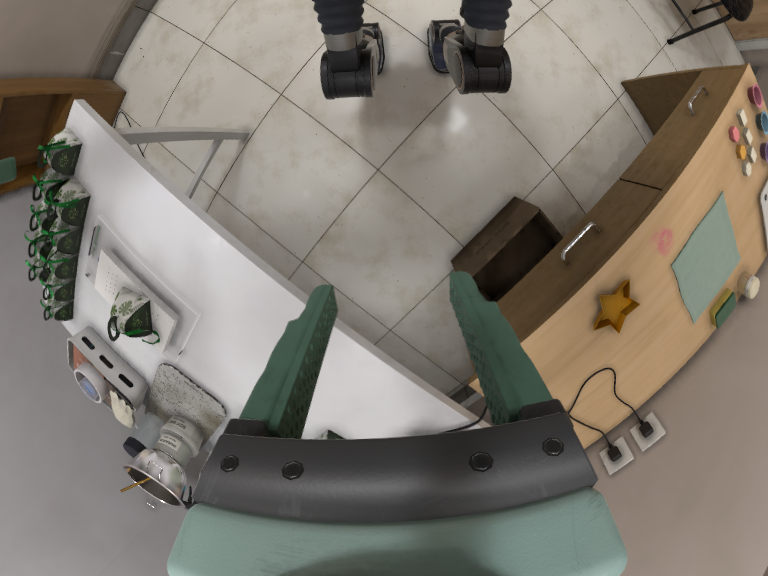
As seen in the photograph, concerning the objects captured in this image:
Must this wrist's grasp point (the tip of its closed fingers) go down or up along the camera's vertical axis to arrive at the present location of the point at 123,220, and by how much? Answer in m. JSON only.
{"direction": "up", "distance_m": 0.112}

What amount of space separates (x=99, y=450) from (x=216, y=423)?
15.07 inches

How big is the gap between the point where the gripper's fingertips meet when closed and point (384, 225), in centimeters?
94.7

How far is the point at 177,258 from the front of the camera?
0.40 meters

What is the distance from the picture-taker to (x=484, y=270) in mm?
1136

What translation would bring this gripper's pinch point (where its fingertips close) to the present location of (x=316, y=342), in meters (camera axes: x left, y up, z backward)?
(0.032, -0.020, 0.045)

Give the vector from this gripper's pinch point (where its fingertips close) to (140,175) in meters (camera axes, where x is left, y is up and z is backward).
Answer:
(0.367, 0.170, -0.173)

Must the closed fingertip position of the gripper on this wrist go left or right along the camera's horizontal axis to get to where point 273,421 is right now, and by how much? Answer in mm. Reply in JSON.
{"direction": "left", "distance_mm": 36}

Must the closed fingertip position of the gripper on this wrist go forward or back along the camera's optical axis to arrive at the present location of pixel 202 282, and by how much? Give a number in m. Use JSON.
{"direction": "forward", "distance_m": 0.241}

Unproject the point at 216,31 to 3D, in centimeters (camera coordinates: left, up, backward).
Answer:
(64.1, 98.2, -77.4)

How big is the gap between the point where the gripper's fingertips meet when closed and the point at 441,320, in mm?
1103

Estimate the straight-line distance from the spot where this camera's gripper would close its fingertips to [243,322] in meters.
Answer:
0.35

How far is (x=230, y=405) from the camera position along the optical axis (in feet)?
1.71

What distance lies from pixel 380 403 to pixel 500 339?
424 mm

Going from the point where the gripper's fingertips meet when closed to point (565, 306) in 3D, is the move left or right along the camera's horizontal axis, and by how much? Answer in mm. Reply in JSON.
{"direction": "right", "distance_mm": 331}

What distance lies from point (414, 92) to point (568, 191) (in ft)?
2.18

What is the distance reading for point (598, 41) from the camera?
27.94 inches

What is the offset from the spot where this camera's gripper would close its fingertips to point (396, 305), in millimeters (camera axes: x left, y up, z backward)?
(-45, -67, -1053)

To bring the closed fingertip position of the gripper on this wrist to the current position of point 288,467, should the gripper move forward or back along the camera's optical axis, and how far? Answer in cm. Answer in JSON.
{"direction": "back", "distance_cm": 11.5}

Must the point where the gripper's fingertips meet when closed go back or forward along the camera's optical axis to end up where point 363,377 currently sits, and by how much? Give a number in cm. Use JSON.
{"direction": "forward", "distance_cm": 29.5}
